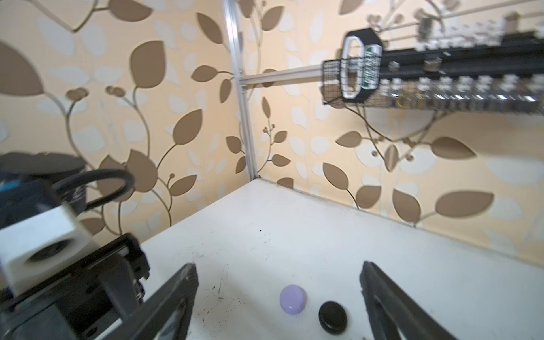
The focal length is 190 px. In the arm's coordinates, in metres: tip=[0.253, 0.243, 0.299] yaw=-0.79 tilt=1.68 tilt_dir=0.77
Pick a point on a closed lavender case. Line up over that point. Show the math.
Closed lavender case: at (292, 299)
Spot straight below the gripper: below the image
Error right in the image ≈ 0.005 m
Error up in the image ≈ 0.190 m
Image right, in the arm's axes = (cos(yaw), sin(yaw)) = (cos(-0.79), sin(-0.79)) = (0.704, -0.710)
Image up, in the arm's axes = (-sin(yaw), cos(yaw)) = (0.710, 0.704)
Move = error right × image right + error up × image up = 0.005 × (0.704, -0.710) + 0.190 × (0.710, 0.704) = (0.138, 0.130) m
Goal = tip + move = (0.253, 0.243) + (0.138, 0.130) = (0.391, 0.373) m
Distance to move = √(0.138² + 0.130²) = 0.190 m
Lined up already (within 0.02 m)? 0.190 ≥ 0.02, so no
